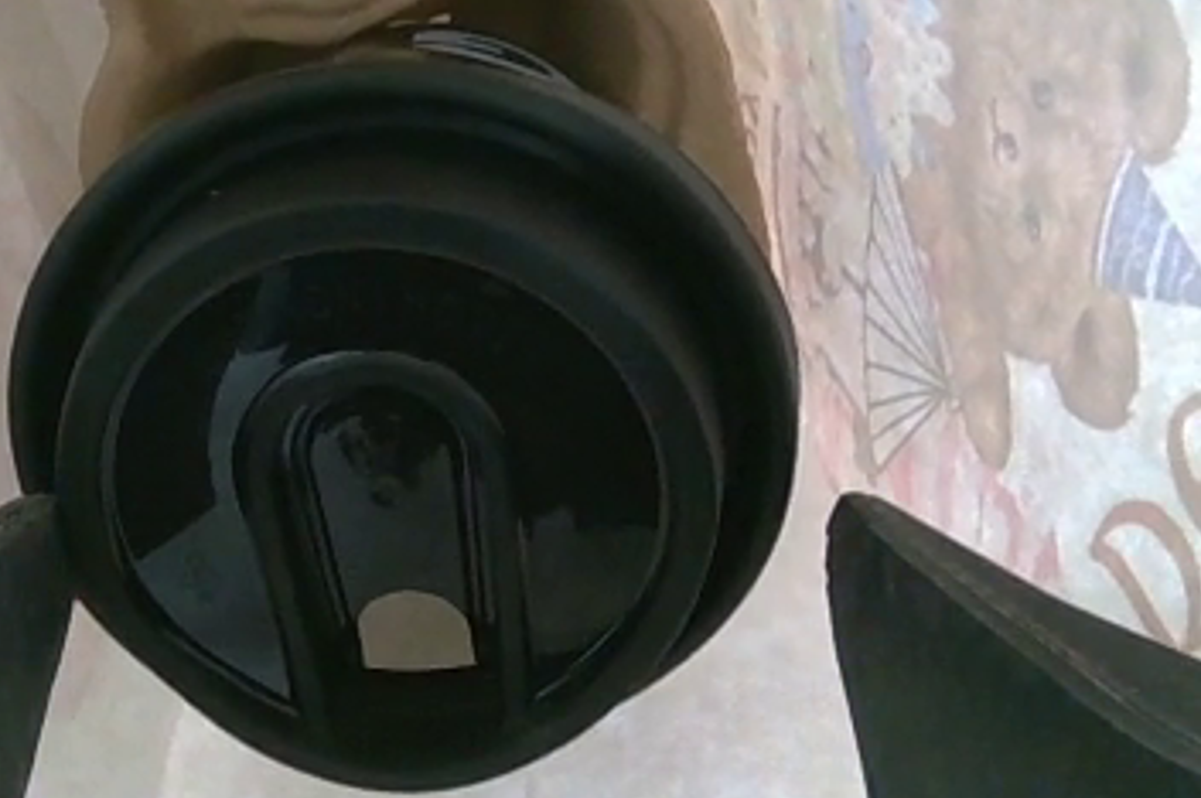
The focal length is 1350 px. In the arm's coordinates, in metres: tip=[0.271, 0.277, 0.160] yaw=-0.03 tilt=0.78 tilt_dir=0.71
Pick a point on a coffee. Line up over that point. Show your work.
Coffee: pixel (397, 421)
Going straight down, the gripper lands at: (445, 524)
Offset right in the image ≈ -0.010 m
Offset up in the image ≈ 0.017 m
Image right, in the arm's axes = (cos(yaw), sin(yaw)) = (cos(-0.03), sin(-0.03)) = (1.000, -0.030)
Image up, in the arm's axes = (-sin(yaw), cos(yaw)) = (0.030, 1.000)
Move = offset right · image right + offset up · image up = -0.010 · (1.000, -0.030) + 0.017 · (0.030, 1.000) = (-0.009, 0.017) m
Goal = tip + move = (0.271, 0.277) + (-0.009, 0.017) = (0.262, 0.294) m
Distance to move = √((-0.009)² + 0.017²) = 0.019 m
Lined up before moving (within 0.02 m)? 0.019 < 0.02, so yes
